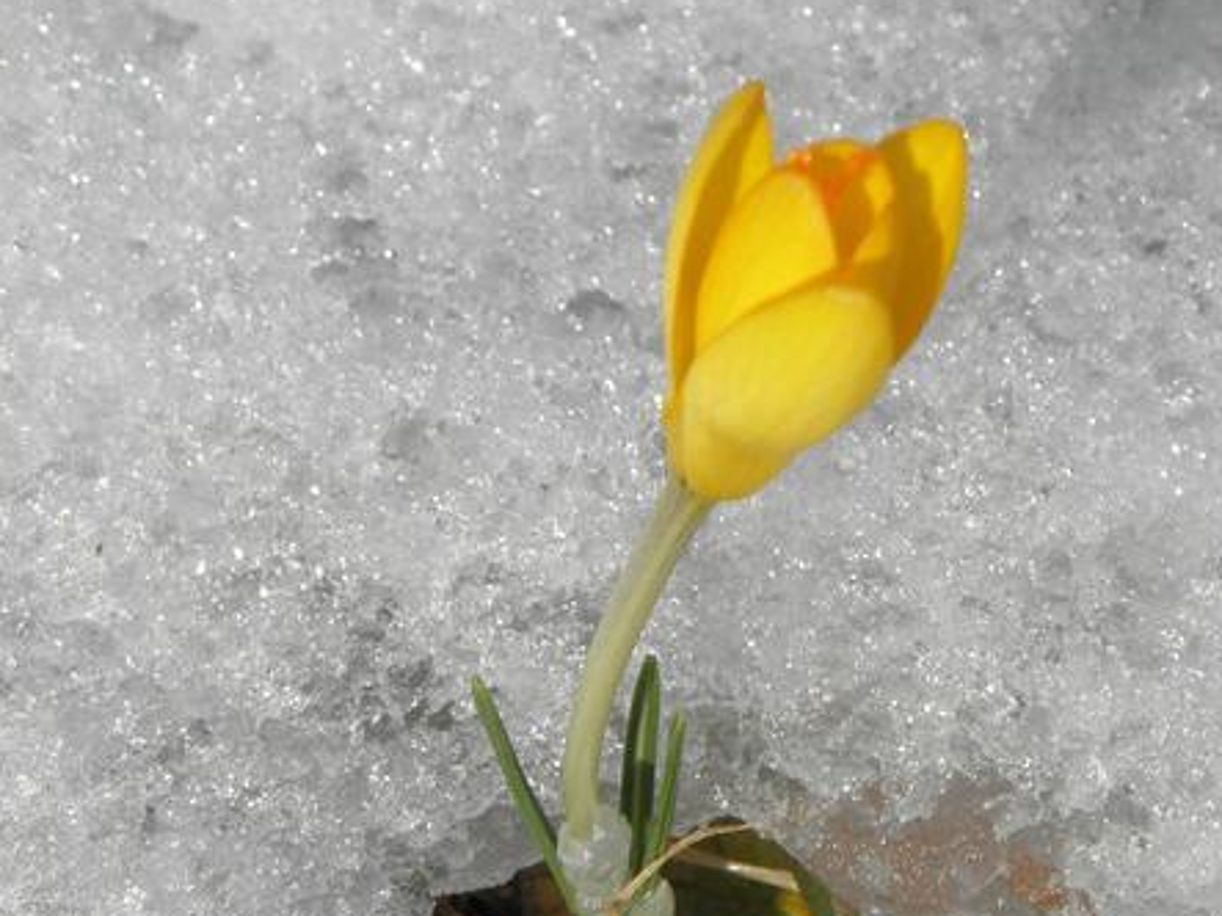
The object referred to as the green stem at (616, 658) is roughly 3.7 centimetres long.
